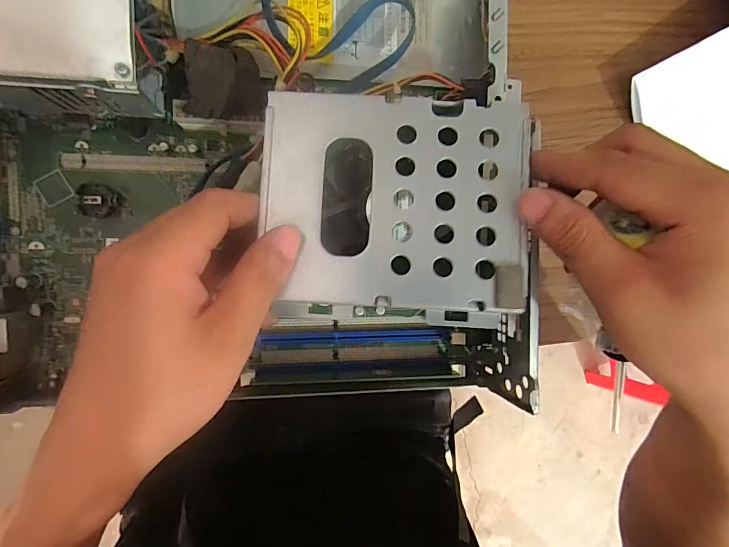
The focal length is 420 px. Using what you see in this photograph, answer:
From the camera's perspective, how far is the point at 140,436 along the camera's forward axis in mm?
157

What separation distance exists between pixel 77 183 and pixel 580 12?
0.37 m

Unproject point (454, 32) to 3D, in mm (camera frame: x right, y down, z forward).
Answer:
(64, -170, 298)

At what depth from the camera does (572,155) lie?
7.37 inches

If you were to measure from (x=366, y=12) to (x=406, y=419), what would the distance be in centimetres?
36.3

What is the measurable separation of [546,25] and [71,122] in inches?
12.94

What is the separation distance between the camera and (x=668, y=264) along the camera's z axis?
0.16 meters

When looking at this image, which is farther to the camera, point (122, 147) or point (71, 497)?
point (122, 147)

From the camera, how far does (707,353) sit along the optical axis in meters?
0.16

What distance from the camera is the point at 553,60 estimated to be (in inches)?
12.36

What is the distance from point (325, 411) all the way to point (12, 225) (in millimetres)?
291

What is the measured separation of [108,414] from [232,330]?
0.169 ft

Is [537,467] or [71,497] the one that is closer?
[71,497]

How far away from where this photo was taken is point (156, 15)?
0.825ft

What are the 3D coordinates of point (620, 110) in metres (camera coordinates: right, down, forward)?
(0.194, -0.123, 0.319)

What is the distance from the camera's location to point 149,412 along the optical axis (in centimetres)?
15.7

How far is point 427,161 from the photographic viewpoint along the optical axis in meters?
0.20

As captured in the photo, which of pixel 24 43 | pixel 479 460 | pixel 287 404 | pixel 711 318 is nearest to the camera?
pixel 711 318

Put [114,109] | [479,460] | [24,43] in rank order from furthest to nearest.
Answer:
[479,460], [114,109], [24,43]

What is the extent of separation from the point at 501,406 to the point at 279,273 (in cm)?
100.7

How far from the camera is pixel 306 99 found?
20.6 cm

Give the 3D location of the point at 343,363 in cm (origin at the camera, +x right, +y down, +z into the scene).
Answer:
(-1.4, 6.2, 29.0)

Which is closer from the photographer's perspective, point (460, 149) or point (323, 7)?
point (460, 149)
